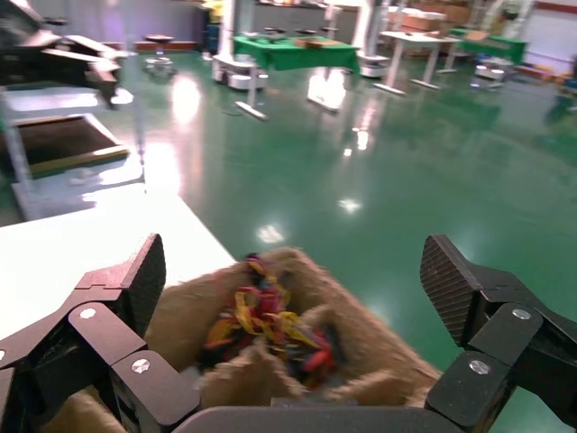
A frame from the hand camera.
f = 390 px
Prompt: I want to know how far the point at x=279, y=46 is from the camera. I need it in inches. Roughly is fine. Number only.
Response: 129

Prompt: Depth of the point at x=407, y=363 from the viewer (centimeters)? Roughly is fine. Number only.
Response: 42

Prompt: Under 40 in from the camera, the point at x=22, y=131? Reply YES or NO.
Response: NO.

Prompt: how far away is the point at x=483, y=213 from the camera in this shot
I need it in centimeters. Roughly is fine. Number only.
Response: 272

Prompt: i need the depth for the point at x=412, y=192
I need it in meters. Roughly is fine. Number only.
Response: 2.81

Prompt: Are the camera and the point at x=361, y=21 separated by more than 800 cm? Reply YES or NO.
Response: NO.

